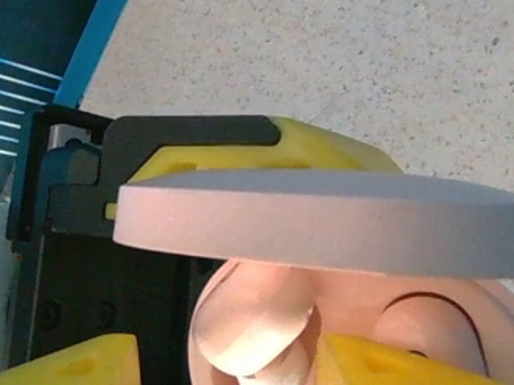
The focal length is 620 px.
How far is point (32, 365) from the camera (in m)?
0.079
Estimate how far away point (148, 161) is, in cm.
12.9
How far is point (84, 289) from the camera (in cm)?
16.1
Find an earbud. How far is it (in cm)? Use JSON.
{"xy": [258, 310], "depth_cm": 9.8}
